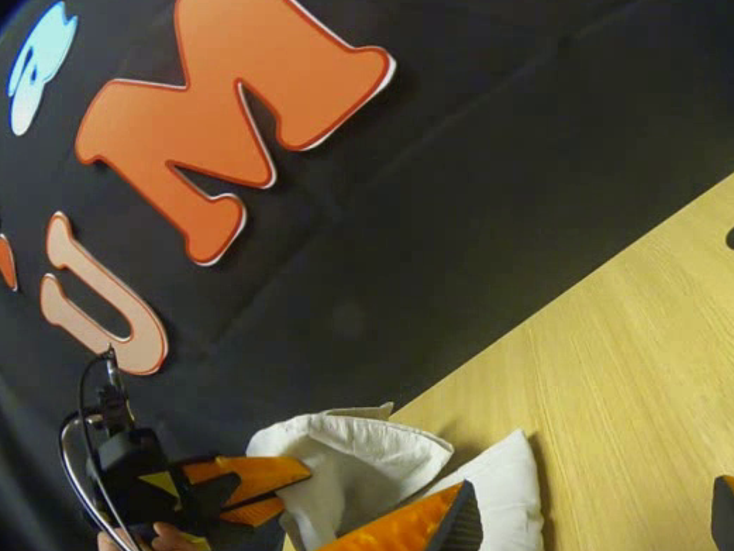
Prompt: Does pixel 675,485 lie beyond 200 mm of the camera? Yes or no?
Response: Yes

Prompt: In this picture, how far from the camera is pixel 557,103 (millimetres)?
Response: 436 mm

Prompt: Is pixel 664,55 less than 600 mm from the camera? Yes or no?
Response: Yes

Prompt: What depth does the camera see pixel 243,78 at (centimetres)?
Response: 45.6 cm

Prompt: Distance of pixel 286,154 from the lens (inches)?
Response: 20.0 in

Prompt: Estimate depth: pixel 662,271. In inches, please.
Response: 17.2 in

